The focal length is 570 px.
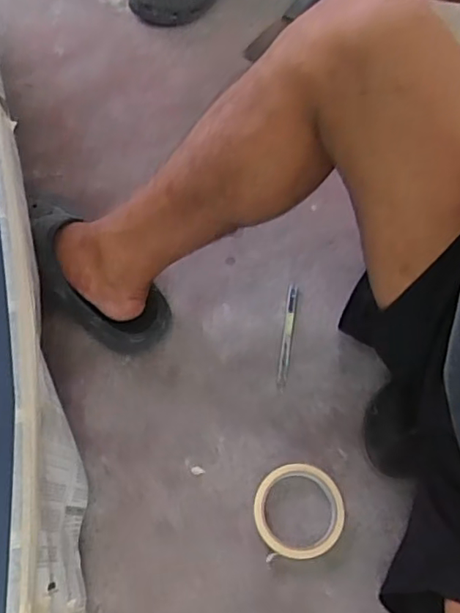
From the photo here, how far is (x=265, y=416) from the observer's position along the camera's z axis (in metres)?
0.68

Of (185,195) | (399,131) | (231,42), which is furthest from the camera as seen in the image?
(231,42)

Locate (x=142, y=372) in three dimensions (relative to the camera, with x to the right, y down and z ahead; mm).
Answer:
(-106, 80, 693)

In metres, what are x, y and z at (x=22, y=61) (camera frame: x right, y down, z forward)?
(-0.323, -0.381, 0.889)

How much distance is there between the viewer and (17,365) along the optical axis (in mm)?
482

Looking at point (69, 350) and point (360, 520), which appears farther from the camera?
point (69, 350)

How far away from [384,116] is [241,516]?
0.44 m

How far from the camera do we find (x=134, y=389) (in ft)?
2.24

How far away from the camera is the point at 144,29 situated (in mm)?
939

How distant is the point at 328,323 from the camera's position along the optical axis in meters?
0.72

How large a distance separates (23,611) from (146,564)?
214mm

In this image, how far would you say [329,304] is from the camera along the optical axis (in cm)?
73.8

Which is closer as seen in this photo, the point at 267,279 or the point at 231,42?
the point at 267,279

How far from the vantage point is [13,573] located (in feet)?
1.38

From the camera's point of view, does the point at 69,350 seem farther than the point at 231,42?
No

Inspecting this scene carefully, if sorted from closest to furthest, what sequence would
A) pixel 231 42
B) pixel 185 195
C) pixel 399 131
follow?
1. pixel 399 131
2. pixel 185 195
3. pixel 231 42

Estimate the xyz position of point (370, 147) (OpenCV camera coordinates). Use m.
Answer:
(0.121, -0.137, 0.485)

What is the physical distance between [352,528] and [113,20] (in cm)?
83.7

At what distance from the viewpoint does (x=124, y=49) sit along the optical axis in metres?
0.92

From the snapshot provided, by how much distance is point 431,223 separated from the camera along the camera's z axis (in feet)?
1.65

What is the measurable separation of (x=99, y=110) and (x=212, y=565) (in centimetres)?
65.0

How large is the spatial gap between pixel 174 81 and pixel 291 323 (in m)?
0.46

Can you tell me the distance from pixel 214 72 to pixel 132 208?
16.23 inches
